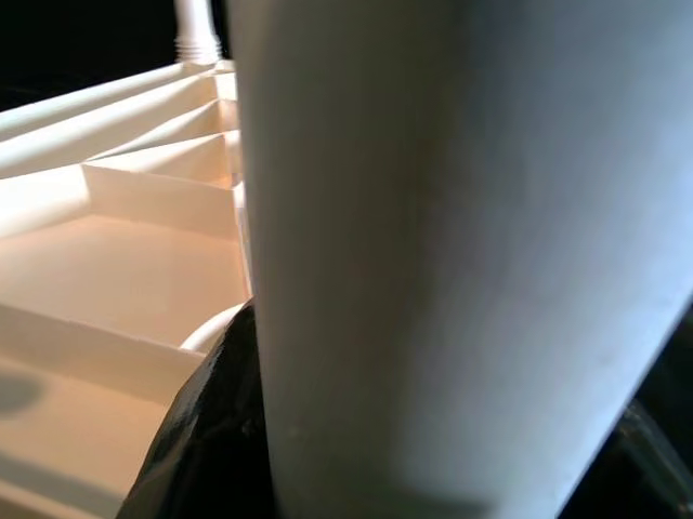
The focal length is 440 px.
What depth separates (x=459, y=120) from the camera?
4.4cm

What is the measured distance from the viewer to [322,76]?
0.046m

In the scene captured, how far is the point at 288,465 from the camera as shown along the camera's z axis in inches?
2.30

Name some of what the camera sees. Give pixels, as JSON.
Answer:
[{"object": "tube", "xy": [455, 261]}]

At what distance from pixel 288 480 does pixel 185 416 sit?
0.055 feet

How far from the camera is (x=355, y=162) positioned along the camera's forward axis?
0.048 m

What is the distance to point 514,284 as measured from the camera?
50 millimetres

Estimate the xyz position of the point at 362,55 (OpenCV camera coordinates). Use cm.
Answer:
(0.1, -2.0, 4.4)

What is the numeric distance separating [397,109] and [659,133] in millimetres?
27

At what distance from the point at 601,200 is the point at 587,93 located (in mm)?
12

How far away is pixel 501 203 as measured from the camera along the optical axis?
47mm

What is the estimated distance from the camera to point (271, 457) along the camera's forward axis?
60mm

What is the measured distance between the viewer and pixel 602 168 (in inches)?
1.80

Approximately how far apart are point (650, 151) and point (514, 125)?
1.5 cm

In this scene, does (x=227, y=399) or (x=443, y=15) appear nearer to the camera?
(x=443, y=15)

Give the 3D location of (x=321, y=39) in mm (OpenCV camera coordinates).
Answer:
(-3, -22, 45)

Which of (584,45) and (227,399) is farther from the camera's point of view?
(227,399)
